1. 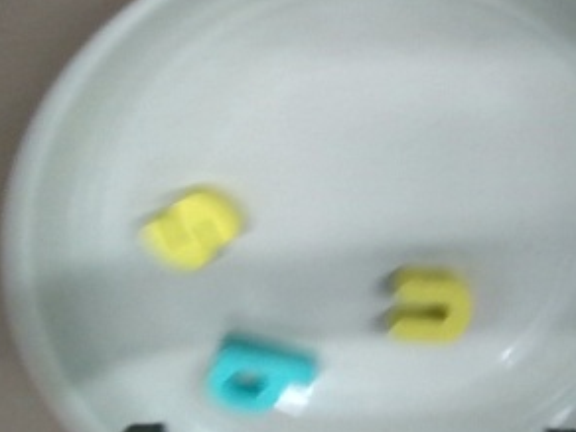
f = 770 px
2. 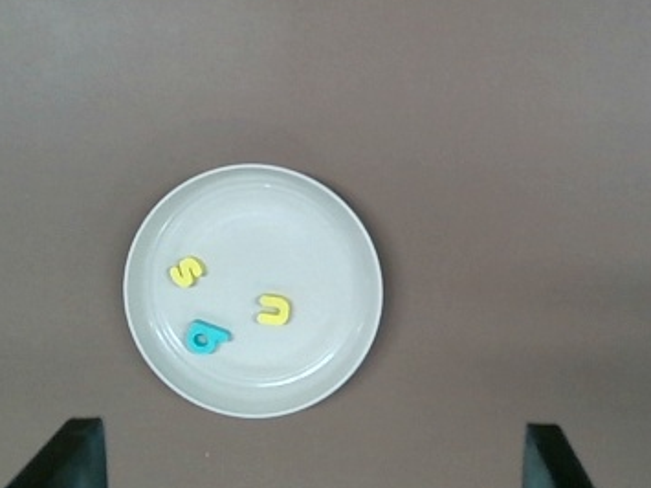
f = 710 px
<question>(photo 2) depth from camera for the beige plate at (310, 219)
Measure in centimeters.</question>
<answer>Roughly 55.7 cm.</answer>
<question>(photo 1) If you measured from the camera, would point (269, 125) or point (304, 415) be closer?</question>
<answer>Looks like point (269, 125).</answer>
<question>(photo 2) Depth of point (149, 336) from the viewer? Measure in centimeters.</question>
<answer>I'd say 57.6 cm.</answer>
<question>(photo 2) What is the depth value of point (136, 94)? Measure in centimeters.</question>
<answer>Its depth is about 55.5 cm.</answer>
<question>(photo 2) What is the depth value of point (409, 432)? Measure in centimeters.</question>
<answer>The camera is 59.3 cm from point (409, 432).</answer>
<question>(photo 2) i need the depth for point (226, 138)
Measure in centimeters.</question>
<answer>Its depth is about 55.7 cm.</answer>
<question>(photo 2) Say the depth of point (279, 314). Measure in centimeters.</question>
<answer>I'd estimate 57.3 cm.</answer>
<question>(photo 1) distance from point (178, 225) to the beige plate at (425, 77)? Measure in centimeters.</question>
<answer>8.2 cm</answer>
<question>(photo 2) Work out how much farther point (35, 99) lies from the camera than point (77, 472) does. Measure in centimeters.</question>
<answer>Around 41.9 cm deeper.</answer>
